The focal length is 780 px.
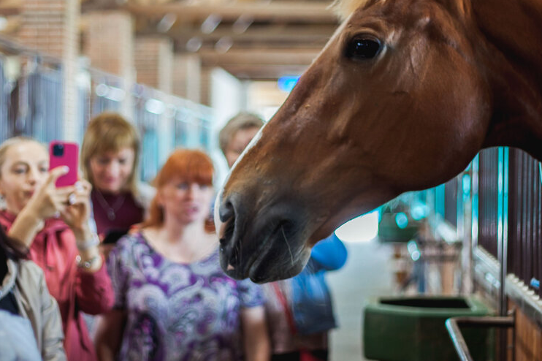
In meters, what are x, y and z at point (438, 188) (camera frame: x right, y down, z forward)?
(1.50, 0.08, 7.08)

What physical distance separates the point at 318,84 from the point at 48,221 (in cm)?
160

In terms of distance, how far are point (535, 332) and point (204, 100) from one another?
66.8 feet

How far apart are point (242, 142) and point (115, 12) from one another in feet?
35.5

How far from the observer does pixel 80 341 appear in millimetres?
2592

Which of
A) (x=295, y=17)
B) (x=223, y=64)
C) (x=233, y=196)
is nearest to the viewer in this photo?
(x=233, y=196)

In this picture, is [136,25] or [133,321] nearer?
[133,321]

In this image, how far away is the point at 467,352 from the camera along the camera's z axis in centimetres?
174

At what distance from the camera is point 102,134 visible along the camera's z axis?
11.7 ft

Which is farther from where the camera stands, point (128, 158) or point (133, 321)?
point (128, 158)

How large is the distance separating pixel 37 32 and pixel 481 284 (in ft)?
28.3

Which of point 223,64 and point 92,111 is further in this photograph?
point 223,64

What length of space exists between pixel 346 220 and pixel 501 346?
1.07 meters

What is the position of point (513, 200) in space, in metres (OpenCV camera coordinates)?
(0.71, 0.06, 2.34)

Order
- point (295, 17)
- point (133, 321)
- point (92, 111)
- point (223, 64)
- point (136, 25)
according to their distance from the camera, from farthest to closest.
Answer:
1. point (223, 64)
2. point (295, 17)
3. point (136, 25)
4. point (92, 111)
5. point (133, 321)

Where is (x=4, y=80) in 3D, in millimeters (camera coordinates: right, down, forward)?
(-2838, -1072, 8174)

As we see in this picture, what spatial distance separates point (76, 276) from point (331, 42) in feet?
4.62

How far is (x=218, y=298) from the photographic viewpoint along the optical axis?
8.56 feet

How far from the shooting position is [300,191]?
1.51m

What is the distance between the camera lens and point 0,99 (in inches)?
317

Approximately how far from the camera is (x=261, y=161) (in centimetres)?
153

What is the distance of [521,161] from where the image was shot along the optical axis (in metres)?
2.16

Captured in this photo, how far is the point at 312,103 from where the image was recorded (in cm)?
155
